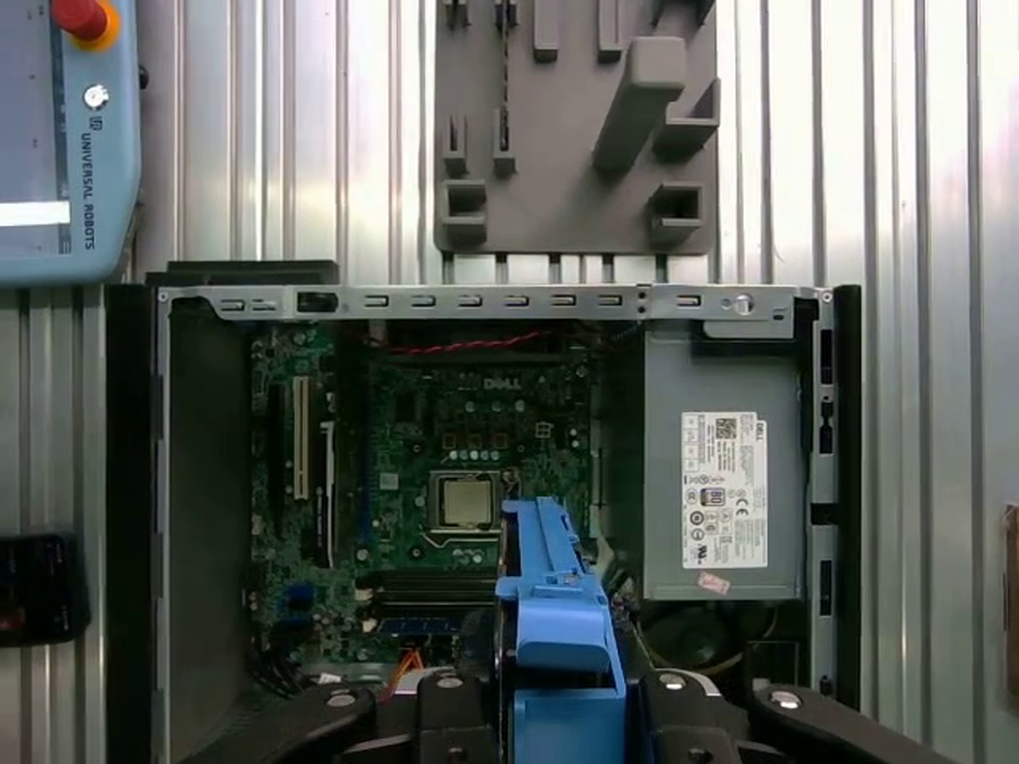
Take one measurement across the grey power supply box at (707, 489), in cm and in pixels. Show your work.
True size: about 12.0 cm
Edges: (707, 354), (707, 597)
Size in pixels = 597 - 354 = 243 px
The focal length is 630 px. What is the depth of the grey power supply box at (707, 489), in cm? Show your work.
Distance from the camera = focal length * true size / size in pixels = 630 * 12.0 / 243 = 31.1 cm
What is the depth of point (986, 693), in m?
0.47
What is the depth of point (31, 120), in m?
0.43
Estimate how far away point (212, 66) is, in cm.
46.6
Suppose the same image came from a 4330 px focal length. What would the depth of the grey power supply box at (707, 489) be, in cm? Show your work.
Distance from the camera = focal length * true size / size in pixels = 4330 * 12.0 / 243 = 213.8 cm
